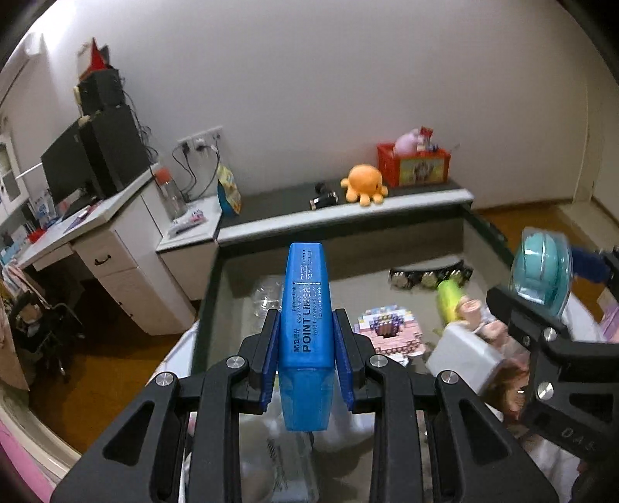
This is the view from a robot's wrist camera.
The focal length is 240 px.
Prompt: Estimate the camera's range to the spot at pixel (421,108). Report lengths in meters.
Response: Roughly 0.958 meters.

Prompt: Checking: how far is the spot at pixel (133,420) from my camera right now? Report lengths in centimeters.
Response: Depth: 4.5 centimeters.

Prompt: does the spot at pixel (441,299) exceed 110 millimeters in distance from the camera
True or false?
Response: true

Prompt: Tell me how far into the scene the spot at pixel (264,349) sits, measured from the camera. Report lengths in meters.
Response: About 0.085 meters from the camera.

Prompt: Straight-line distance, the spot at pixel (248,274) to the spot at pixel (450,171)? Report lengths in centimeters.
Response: Straight line: 143.8 centimeters.

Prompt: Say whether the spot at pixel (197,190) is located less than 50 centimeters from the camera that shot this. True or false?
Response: false

